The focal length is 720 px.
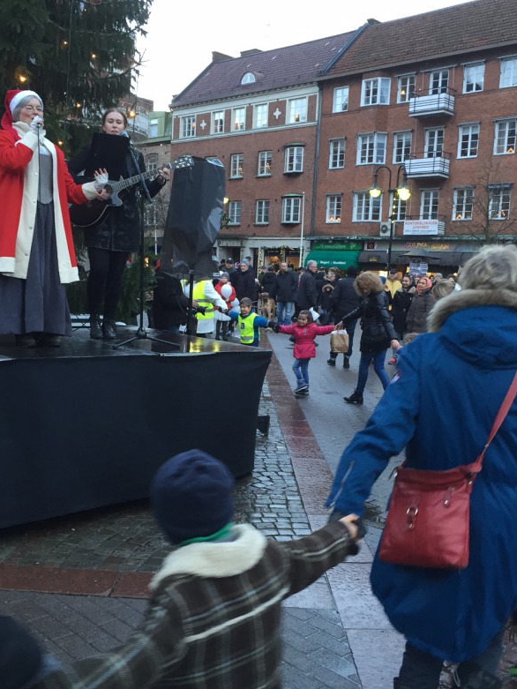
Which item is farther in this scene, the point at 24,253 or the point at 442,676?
the point at 24,253

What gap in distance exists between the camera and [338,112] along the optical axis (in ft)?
149

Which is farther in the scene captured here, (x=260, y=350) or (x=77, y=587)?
(x=260, y=350)

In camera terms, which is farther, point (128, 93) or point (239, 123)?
point (239, 123)

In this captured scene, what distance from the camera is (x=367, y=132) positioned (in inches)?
1721

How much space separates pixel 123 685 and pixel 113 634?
2.17m

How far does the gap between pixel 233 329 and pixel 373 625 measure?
15.0m

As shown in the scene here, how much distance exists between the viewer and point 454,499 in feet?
7.40

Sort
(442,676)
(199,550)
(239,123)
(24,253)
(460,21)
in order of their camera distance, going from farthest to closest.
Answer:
1. (239,123)
2. (460,21)
3. (24,253)
4. (442,676)
5. (199,550)

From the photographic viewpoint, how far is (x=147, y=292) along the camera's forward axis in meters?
10.0

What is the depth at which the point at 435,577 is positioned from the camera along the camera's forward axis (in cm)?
231

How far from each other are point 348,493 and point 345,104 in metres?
45.7

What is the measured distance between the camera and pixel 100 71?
9629 mm

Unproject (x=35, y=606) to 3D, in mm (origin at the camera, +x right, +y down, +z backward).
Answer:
(-1174, 1383, -3802)

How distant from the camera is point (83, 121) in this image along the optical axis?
31.1 ft

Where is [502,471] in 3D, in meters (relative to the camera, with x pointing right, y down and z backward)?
(0.80, 0.42, -2.32)

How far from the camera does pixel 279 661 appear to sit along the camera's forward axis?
184 cm

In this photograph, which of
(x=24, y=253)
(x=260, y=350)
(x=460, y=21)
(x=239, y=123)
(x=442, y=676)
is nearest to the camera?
(x=442, y=676)

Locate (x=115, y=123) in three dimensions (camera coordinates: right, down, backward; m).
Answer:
(-1.13, -1.73, -5.77)

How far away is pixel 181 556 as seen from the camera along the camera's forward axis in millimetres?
1690

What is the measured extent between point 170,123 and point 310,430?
59052 millimetres

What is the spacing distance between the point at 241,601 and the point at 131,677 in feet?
0.99

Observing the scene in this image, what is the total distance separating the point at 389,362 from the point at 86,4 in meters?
7.76
